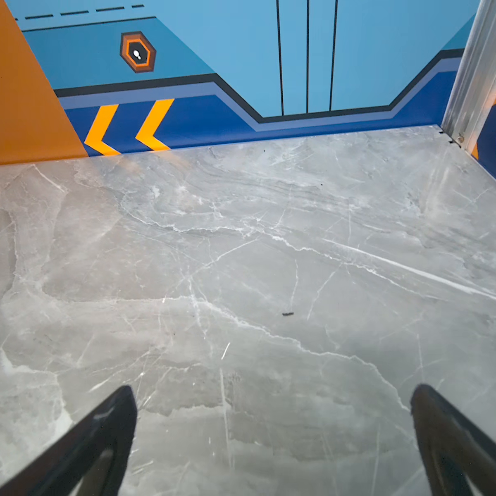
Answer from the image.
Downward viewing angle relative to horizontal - 45 deg
